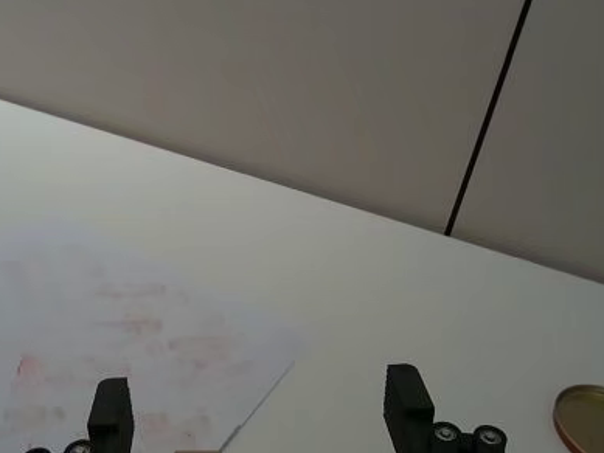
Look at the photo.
The spot at pixel (314, 264) is how far from the camera? Use m.
=> 0.438
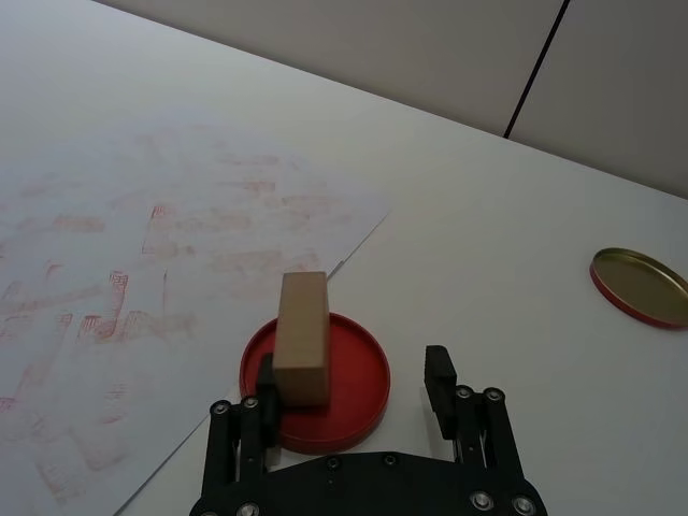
The spot at pixel (6, 281) is how far from the camera? Use m.
=> 0.210
